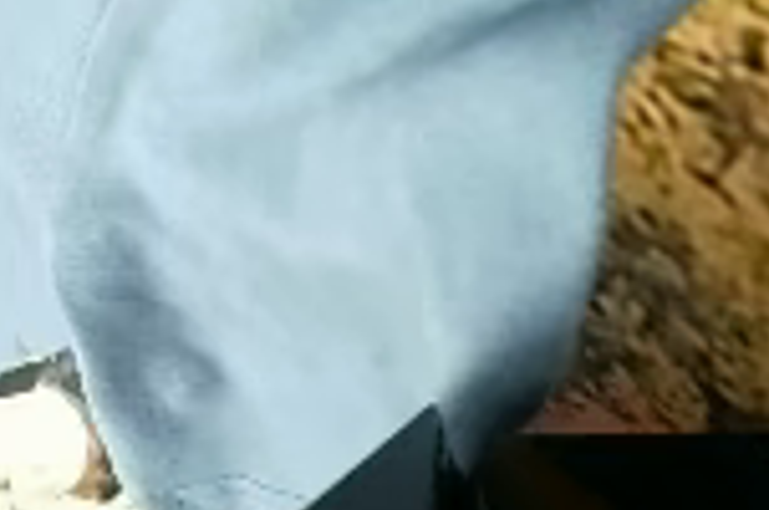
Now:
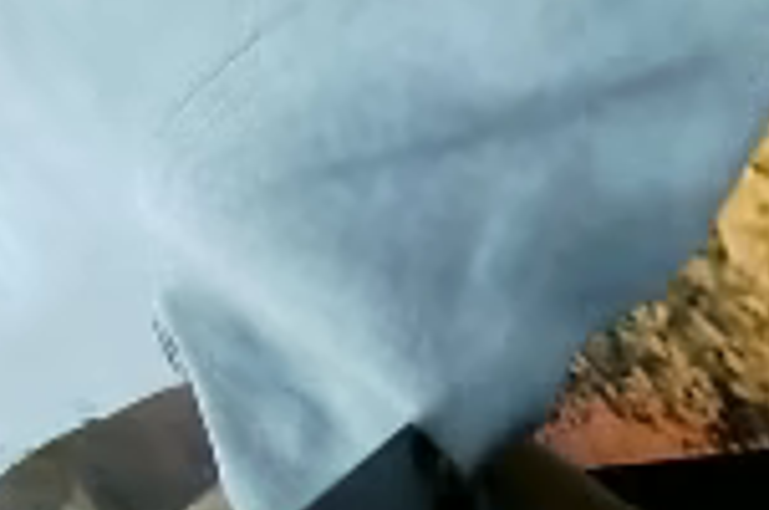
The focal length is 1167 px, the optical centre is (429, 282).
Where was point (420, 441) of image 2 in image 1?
on the gripper
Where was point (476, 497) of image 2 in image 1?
on the gripper
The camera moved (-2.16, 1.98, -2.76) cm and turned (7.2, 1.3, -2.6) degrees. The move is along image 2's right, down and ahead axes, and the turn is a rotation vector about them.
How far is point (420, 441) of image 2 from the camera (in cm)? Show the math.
Same point in image 1: it moves with the camera, so can't triangulate
Depth ~ 14.6 cm
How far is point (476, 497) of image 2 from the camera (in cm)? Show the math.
Same point in image 1: it moves with the camera, so can't triangulate
Depth ~ 13.7 cm
